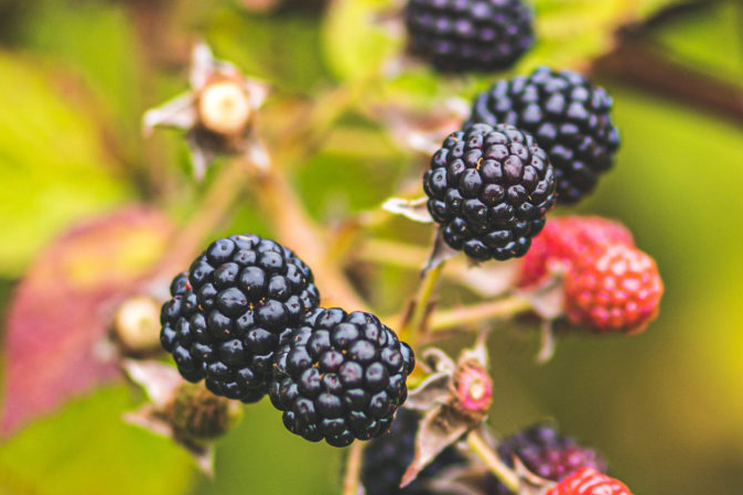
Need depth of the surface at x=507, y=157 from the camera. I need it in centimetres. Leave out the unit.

20.6

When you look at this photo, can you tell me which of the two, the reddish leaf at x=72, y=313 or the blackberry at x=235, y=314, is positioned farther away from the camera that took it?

reddish leaf

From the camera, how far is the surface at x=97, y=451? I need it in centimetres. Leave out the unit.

30.8

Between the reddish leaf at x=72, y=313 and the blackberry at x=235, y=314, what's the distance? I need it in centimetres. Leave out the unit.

5.4

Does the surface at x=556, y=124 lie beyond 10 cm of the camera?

yep

